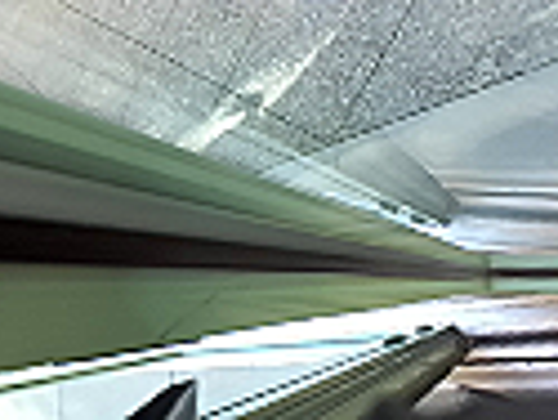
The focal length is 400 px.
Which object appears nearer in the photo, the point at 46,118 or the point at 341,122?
the point at 46,118

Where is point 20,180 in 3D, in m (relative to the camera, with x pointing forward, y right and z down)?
(0.137, -0.089, -0.010)

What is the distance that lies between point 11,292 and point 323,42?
1.220 meters

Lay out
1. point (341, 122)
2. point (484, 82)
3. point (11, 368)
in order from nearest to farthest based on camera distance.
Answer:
point (11, 368) → point (484, 82) → point (341, 122)

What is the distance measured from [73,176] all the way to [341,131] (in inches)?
42.37

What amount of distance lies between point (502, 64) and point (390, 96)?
265 millimetres

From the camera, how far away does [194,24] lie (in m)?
1.513

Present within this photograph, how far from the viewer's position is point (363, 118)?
1136 mm

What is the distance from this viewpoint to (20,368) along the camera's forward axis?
134 millimetres

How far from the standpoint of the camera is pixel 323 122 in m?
1.201

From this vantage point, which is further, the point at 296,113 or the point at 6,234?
the point at 296,113

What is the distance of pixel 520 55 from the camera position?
917mm

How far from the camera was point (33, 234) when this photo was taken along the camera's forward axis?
5.43 inches

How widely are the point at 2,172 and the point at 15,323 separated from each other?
0.051 metres

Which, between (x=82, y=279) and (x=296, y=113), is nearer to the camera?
(x=82, y=279)

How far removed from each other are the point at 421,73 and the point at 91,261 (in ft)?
3.482

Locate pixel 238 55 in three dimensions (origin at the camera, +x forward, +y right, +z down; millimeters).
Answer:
(1389, -139, -533)

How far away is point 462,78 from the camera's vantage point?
3.236ft

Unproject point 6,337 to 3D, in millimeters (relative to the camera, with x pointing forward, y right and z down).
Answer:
(130, -89, 42)

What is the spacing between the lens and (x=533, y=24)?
2.949 ft

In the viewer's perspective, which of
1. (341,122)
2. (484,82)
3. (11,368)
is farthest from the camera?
(341,122)

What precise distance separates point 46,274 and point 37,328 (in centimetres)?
1.8

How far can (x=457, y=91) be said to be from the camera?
99.5 cm
